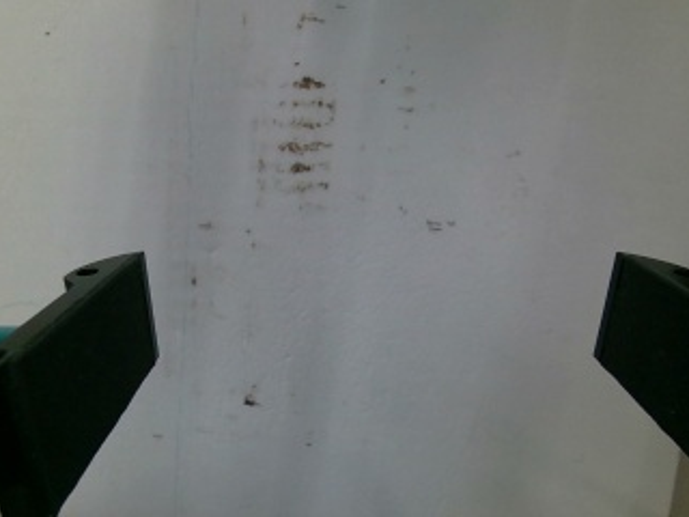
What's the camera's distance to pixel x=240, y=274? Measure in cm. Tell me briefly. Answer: 26.0 centimetres from the camera.
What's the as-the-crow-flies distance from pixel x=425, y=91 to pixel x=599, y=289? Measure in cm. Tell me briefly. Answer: They're about 15.0 centimetres apart.
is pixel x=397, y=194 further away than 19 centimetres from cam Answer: yes
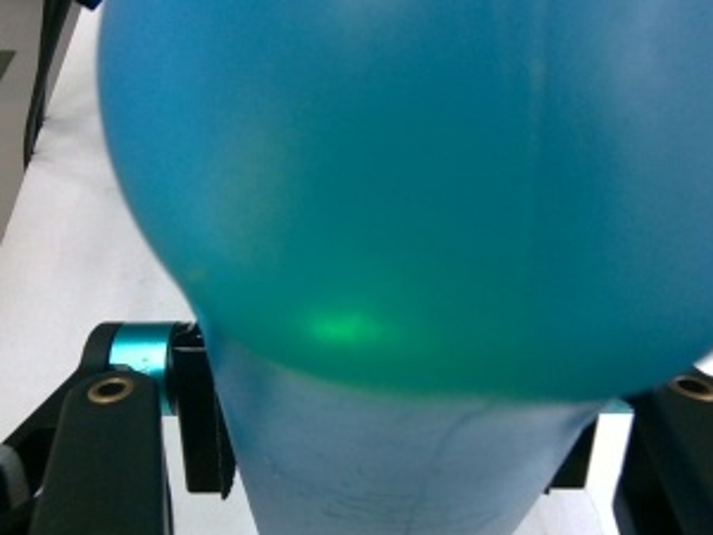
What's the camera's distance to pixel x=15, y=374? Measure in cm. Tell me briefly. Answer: 24.9 centimetres from the camera.
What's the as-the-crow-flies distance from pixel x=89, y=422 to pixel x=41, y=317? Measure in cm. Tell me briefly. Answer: They're about 25.3 centimetres apart.
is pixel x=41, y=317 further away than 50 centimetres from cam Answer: no
